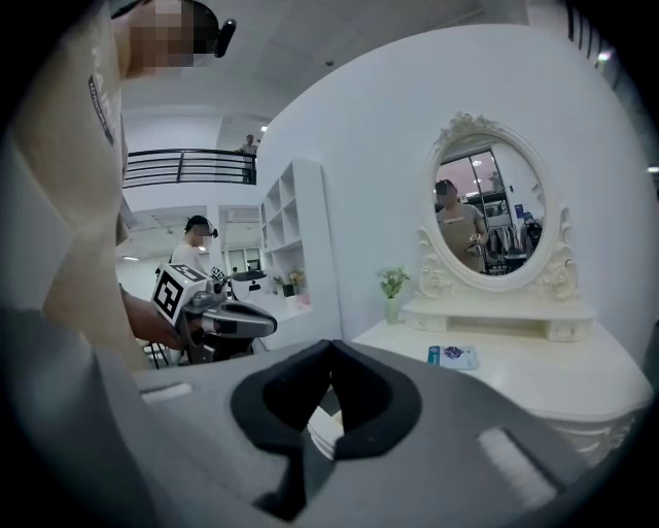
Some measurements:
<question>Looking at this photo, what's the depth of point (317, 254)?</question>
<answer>Approx. 115.7 centimeters</answer>
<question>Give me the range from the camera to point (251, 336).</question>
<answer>Approx. 19.5 centimeters</answer>
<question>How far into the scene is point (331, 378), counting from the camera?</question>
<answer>Approx. 9.9 centimeters</answer>
